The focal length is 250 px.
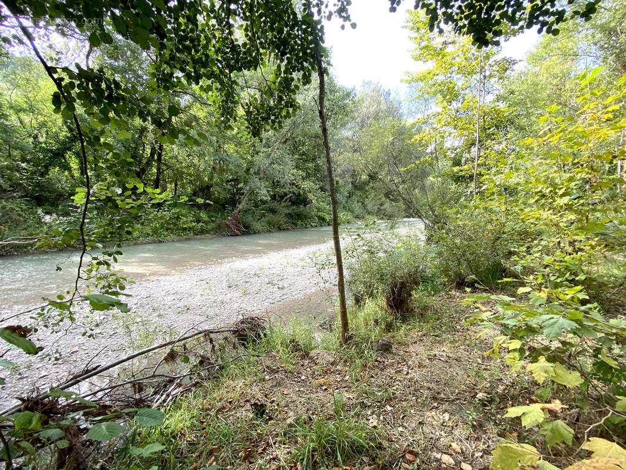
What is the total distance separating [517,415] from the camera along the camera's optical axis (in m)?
0.90

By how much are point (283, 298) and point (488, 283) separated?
3258mm

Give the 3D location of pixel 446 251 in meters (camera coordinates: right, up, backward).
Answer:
(2.02, -0.25, -3.77)

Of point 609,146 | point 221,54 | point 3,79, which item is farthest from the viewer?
point 3,79

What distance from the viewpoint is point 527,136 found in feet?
26.0

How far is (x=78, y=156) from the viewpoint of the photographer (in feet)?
28.5

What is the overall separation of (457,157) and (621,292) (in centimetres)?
513

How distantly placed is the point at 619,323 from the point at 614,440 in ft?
1.95

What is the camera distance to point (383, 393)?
1.81 meters

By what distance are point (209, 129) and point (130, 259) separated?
513 centimetres

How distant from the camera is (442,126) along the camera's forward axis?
6.05m

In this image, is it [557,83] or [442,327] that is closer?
[442,327]

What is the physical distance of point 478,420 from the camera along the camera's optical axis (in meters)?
1.52

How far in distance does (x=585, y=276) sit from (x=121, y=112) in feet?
11.8

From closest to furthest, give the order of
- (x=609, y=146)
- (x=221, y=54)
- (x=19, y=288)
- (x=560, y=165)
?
(x=221, y=54) → (x=560, y=165) → (x=609, y=146) → (x=19, y=288)

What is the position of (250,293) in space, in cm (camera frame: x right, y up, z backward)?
(-122, -114, -485)

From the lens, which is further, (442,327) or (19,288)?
(19,288)

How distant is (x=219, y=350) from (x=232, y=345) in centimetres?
14

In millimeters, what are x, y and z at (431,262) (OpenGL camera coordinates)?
(1884, -433, -3949)

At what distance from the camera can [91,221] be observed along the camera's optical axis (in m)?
2.03

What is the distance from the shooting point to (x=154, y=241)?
10.1 m

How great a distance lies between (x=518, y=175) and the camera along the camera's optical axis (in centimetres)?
300

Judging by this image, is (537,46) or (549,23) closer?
(549,23)
